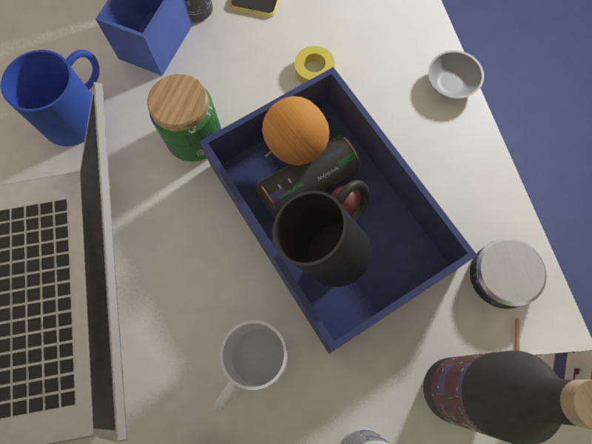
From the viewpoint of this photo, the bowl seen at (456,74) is 0.714 m away.
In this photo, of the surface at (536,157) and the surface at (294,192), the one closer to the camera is the surface at (294,192).
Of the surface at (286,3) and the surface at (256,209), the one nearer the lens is the surface at (256,209).
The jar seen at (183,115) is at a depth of 0.590 m.
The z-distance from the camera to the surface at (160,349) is 0.608 m.
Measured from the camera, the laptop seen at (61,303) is 0.613 m away.
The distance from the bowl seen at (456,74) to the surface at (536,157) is 0.882 m.
